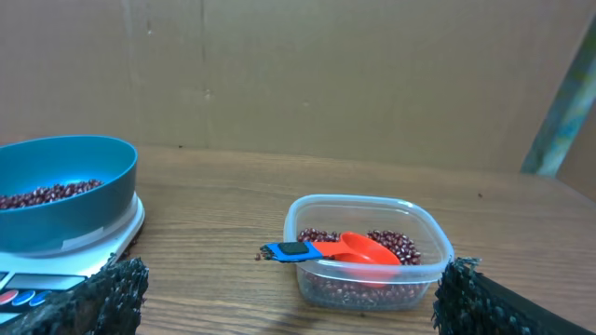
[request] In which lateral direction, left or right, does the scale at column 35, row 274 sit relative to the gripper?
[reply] left
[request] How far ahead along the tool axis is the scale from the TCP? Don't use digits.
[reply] fourteen centimetres
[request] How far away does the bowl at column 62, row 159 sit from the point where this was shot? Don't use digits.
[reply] thirty-eight centimetres
